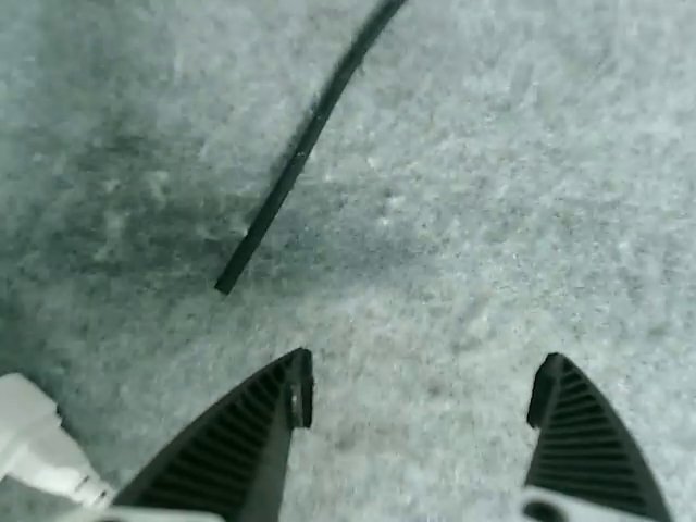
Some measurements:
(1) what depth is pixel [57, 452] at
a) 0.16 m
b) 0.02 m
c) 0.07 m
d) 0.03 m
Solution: a
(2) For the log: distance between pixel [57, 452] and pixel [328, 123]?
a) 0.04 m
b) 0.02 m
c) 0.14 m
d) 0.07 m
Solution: c
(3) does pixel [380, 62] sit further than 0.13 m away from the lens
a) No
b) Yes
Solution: b
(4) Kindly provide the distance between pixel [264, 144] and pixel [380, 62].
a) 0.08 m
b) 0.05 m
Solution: b
